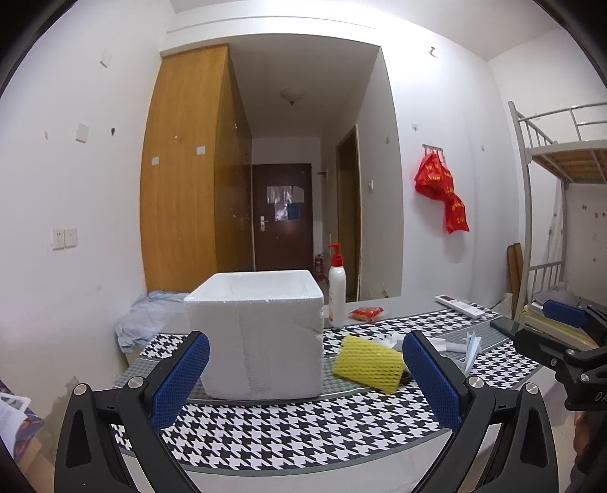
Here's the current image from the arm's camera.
Question: Which one's further back, the spot at (x=427, y=289) or the spot at (x=143, y=421)? Use a full sentence.
Answer: As for the spot at (x=427, y=289) and the spot at (x=143, y=421), the farther away is the spot at (x=427, y=289).

Question: Depth reading at the spot at (x=349, y=224) in inches? Use a full sentence.
Answer: The camera depth at the spot at (x=349, y=224) is 117.0 inches.

Question: which one closer to camera, the spot at (x=221, y=342) or the spot at (x=380, y=355)? Use a full sentence.
Answer: In the depth comparison of the spot at (x=221, y=342) and the spot at (x=380, y=355), the closer one is the spot at (x=221, y=342).

Question: The spot at (x=394, y=347): more than 30 inches from the lens or not?
Answer: Nope

Question: What is the distance between the camera and the spot at (x=255, y=228) in inches? Use a full sentence.
Answer: The spot at (x=255, y=228) sits 154.1 inches from the camera.

